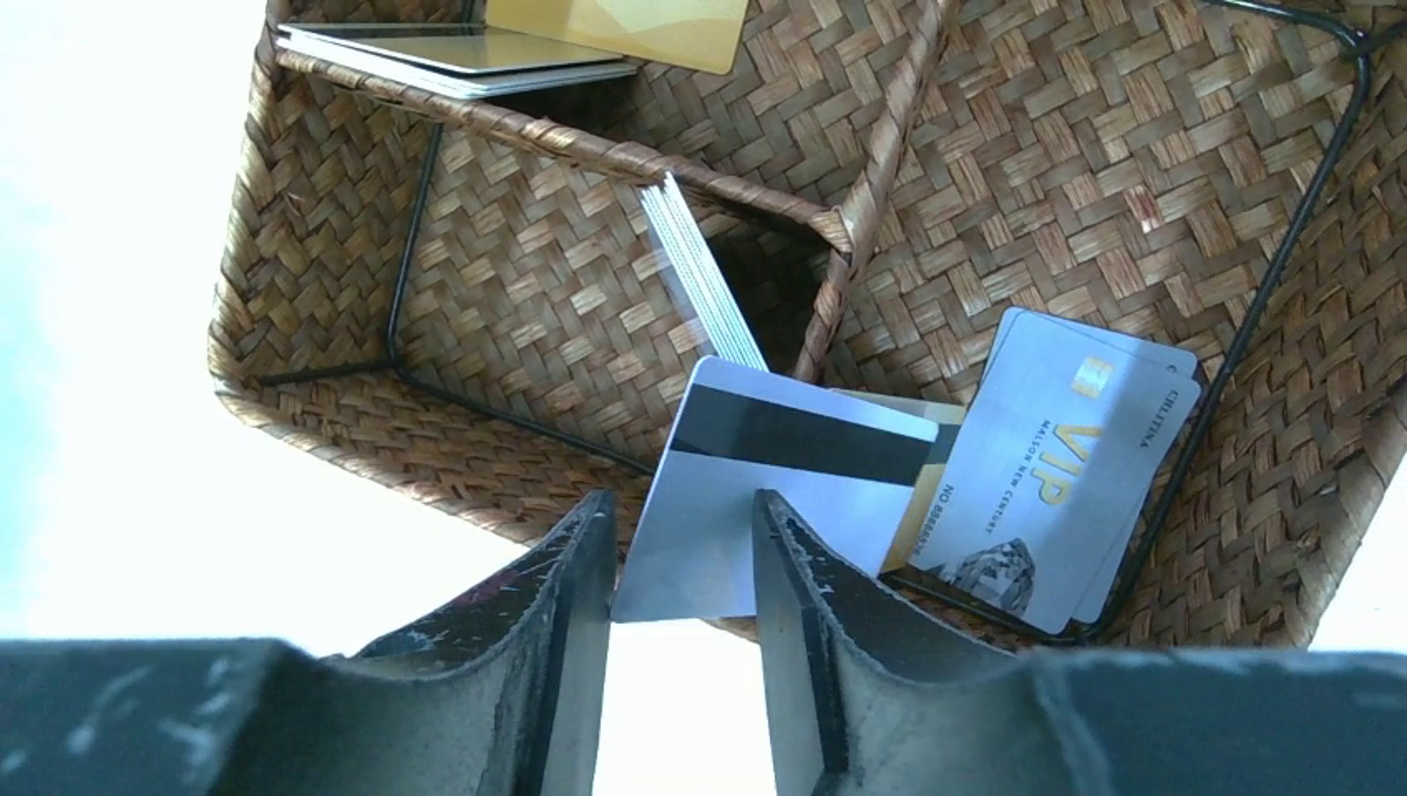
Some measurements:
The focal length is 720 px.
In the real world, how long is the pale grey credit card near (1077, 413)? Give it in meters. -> I'd put the pale grey credit card near (1077, 413) at 0.083 meters.
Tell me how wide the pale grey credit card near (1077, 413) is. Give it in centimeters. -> About 5.2 centimeters, judging by the image.
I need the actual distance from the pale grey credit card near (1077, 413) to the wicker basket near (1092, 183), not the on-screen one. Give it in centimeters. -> My estimate is 6.5 centimeters.
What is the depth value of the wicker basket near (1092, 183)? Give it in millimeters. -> The wicker basket near (1092, 183) sits about 200 millimeters away.
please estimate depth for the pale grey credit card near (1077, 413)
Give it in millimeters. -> That's 205 millimeters.
